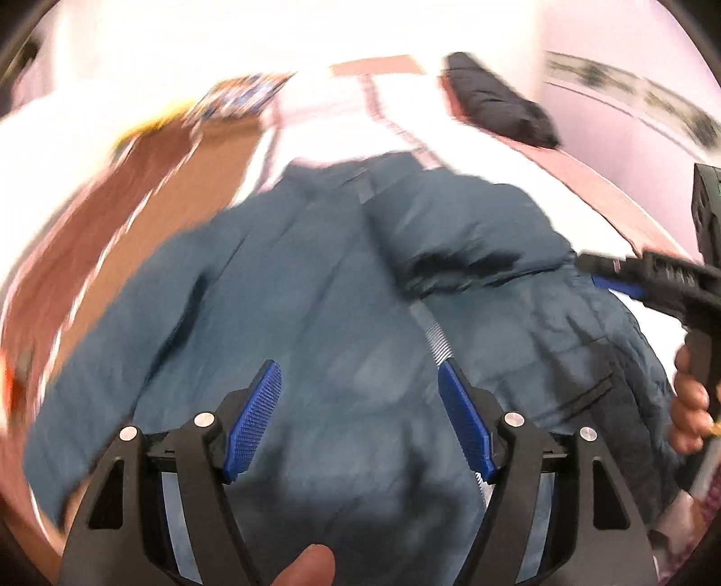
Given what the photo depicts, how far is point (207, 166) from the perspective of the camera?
611 mm

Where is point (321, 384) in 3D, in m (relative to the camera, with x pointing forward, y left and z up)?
(0.195, 0.026, -0.062)

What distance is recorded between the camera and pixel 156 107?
807 millimetres

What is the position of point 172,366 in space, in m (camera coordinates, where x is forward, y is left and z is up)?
(0.207, 0.166, -0.061)

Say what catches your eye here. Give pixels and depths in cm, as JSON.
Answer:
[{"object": "brown blanket", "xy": [157, 211], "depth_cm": 45.5}, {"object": "teal quilted jacket", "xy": [342, 315], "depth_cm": 23.3}, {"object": "black garment", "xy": [500, 107], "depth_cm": 73.1}]

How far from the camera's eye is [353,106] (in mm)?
903

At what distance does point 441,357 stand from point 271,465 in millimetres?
147

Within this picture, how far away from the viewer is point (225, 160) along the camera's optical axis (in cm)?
62.2

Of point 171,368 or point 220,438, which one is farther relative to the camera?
point 171,368

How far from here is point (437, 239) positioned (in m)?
0.248

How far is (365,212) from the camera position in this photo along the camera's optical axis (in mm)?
327

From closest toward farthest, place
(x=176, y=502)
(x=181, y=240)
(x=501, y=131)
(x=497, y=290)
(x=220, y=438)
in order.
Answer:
(x=220, y=438) → (x=176, y=502) → (x=497, y=290) → (x=181, y=240) → (x=501, y=131)

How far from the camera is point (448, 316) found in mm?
232

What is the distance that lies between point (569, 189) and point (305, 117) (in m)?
0.900

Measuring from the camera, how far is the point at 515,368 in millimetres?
196

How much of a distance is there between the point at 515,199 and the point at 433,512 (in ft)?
1.236

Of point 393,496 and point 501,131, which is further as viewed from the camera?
point 501,131

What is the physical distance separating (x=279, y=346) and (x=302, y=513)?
0.421ft
